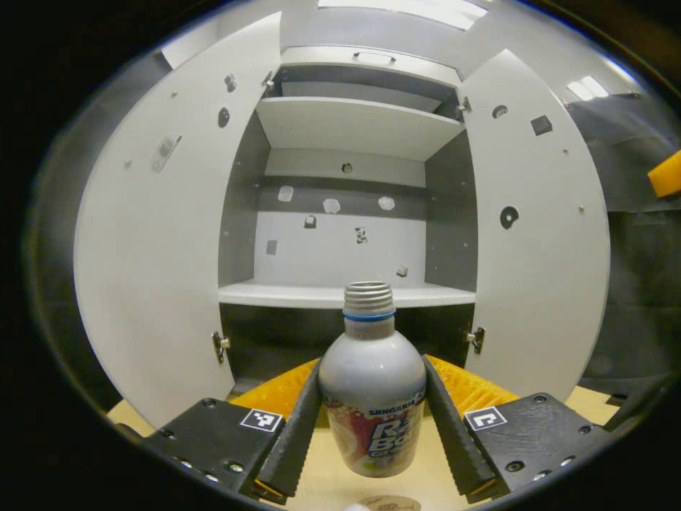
depth reading for the cabinet at x=348, y=128	48 cm
camera-to-uncapped metal drink bottle at x=372, y=394 distance	9 cm
point x=255, y=299 or point x=376, y=97 farther away	point x=376, y=97
3D dist the cabinet at x=348, y=128 to the uncapped metal drink bottle at x=372, y=394	58 cm
depth diff point x=314, y=324 - point x=368, y=392	49 cm
point x=447, y=235 camera distance	50 cm
3D dist point x=368, y=392 to point x=447, y=235	50 cm
